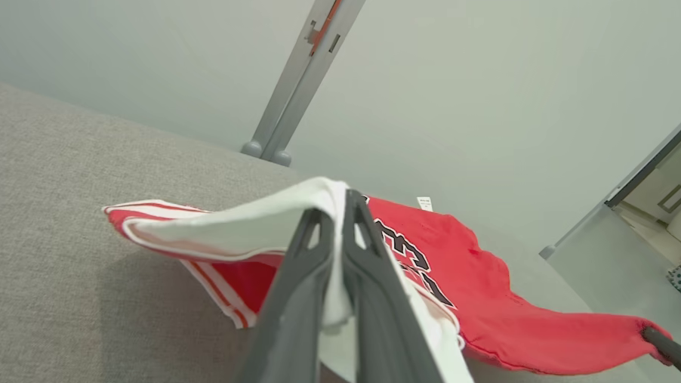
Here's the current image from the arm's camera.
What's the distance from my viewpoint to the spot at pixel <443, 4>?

about 66.4 centimeters

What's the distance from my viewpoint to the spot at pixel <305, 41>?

about 64.2 centimeters

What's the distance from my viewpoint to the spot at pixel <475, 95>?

about 80.0 centimeters

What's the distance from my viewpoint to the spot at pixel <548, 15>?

about 73.1 centimeters

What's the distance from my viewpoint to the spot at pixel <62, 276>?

about 20.9 centimeters

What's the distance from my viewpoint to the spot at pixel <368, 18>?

about 64.5 centimeters

